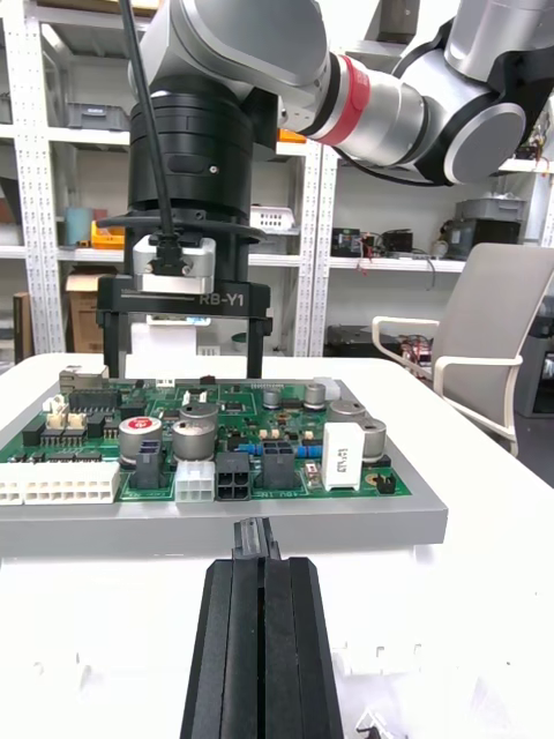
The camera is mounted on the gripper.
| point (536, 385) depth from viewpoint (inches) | 106 |
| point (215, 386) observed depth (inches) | 12 |
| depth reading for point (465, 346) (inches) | 58 |
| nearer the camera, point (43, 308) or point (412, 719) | point (412, 719) |
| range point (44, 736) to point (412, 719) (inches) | 7 |
